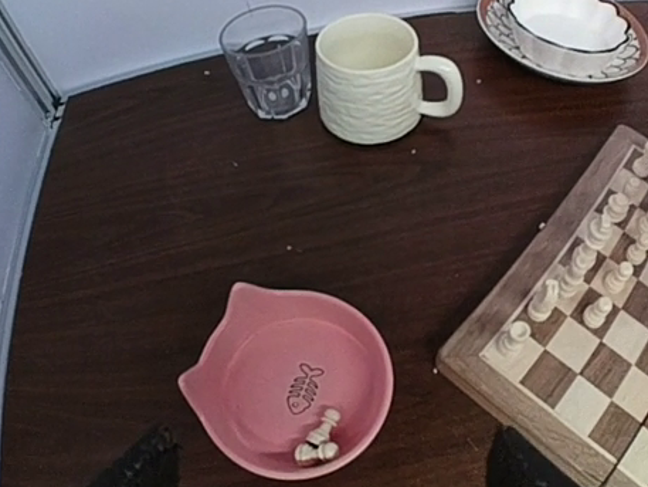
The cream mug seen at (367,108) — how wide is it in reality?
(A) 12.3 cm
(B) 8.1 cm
(A)
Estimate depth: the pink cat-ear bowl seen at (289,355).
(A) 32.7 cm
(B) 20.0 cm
(A)
